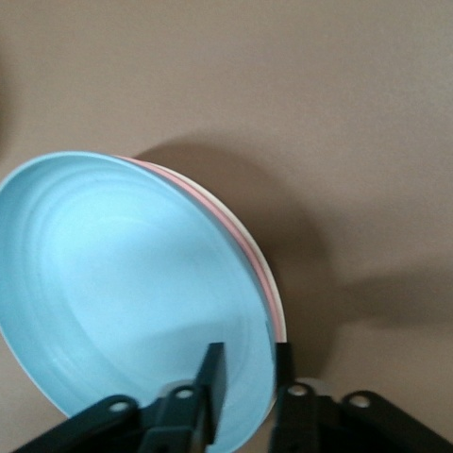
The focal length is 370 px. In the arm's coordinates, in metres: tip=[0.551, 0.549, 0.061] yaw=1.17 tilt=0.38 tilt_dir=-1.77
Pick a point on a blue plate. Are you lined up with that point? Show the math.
Blue plate: pixel (111, 282)
Going straight down, the gripper lands at: (287, 313)
Error right in the image ≈ -0.104 m
Error up in the image ≈ 0.017 m
Image right, in the arm's axes = (cos(yaw), sin(yaw)) = (cos(1.17), sin(1.17)) = (0.390, 0.921)
Image up, in the arm's axes = (-sin(yaw), cos(yaw)) = (-0.921, 0.390)
Move = error right × image right + error up × image up = -0.104 × (0.390, 0.921) + 0.017 × (-0.921, 0.390) = (-0.056, -0.089) m
Goal = tip + move = (0.551, 0.549) + (-0.056, -0.089) = (0.495, 0.460) m
Length of the move = √((-0.056)² + (-0.089)²) = 0.105 m
Lined up (within 0.02 m)? 0.105 ≥ 0.02, so no
